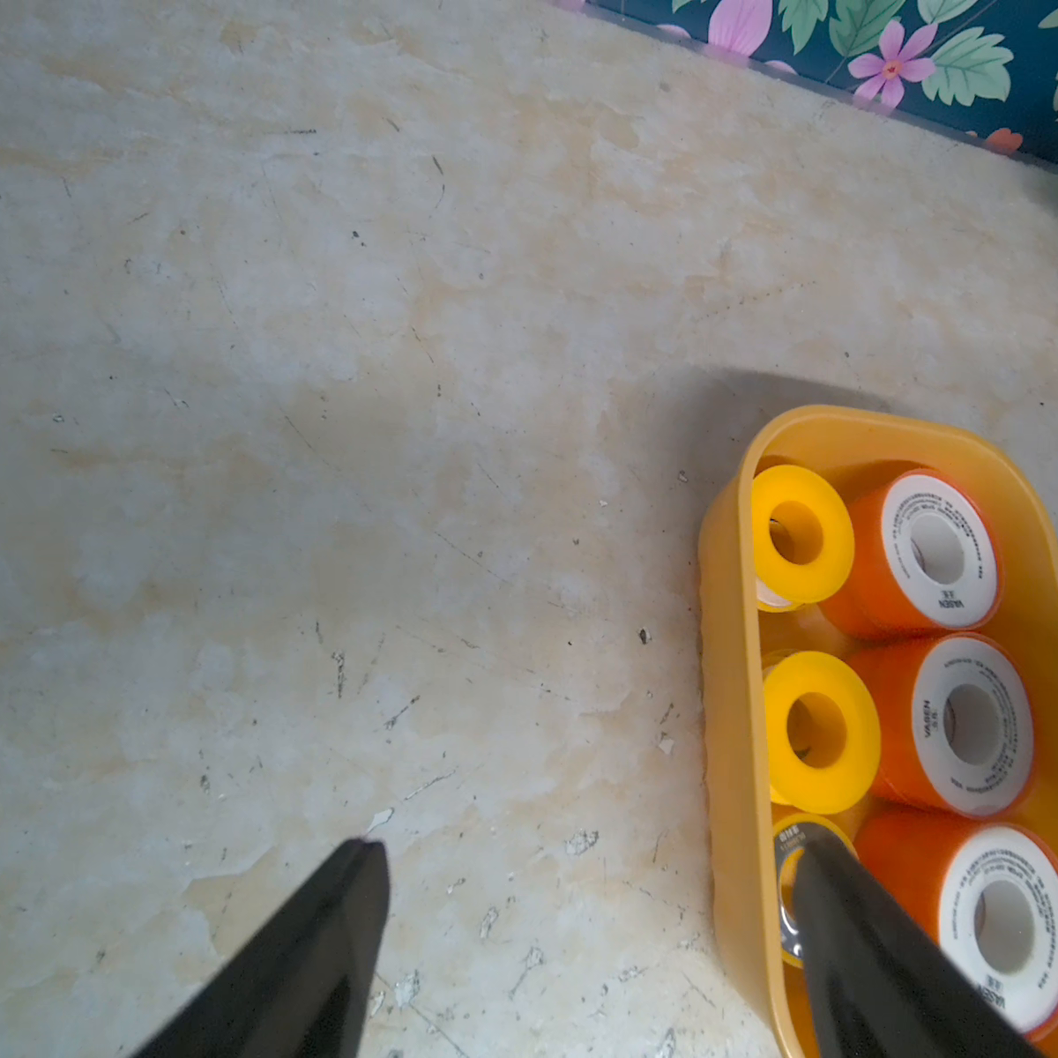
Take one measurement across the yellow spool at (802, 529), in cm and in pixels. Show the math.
True size ~ 5.7 cm
Edge pixels: (800, 466), (806, 603)
Size in the image = sqrt((806 - 800)**2 + (603 - 466)**2) = 137 px
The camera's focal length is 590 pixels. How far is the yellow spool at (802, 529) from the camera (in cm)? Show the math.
Distance = focal length * true size / size in the image = 590 * 5.7 / 137 = 24.5 cm
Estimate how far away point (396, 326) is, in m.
0.28
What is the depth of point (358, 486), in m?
0.26
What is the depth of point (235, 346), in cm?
25.9
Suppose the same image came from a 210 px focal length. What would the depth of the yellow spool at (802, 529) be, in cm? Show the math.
Distance = focal length * true size / size in the image = 210 * 5.7 / 137 = 8.7 cm
